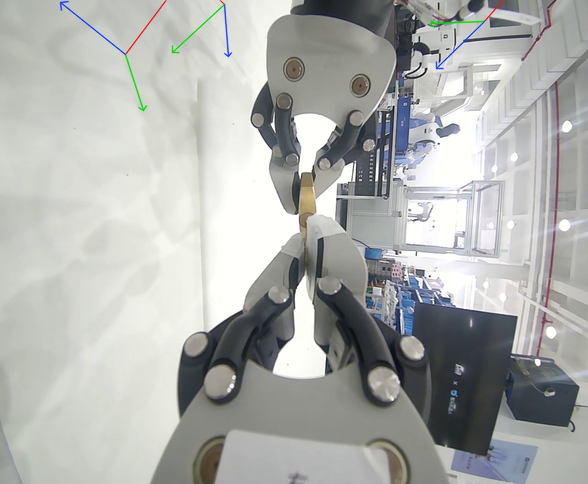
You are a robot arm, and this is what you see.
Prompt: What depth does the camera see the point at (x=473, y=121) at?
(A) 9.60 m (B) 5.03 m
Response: (B) 5.03 m

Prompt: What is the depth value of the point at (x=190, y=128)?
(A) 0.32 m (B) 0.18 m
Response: (B) 0.18 m

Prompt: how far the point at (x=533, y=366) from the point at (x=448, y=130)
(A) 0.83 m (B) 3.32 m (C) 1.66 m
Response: (B) 3.32 m

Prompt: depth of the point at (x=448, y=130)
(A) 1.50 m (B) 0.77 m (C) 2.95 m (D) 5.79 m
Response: (C) 2.95 m

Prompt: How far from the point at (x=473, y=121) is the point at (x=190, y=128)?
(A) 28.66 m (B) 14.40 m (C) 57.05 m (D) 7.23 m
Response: (D) 7.23 m

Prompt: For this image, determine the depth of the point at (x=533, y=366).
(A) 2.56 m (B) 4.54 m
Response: (A) 2.56 m

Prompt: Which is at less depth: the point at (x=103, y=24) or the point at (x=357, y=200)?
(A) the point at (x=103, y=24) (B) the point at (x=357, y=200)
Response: (A) the point at (x=103, y=24)

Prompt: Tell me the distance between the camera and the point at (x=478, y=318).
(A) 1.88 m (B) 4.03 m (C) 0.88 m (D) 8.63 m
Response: (A) 1.88 m

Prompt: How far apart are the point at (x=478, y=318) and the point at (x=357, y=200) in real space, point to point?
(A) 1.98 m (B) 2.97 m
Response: (A) 1.98 m

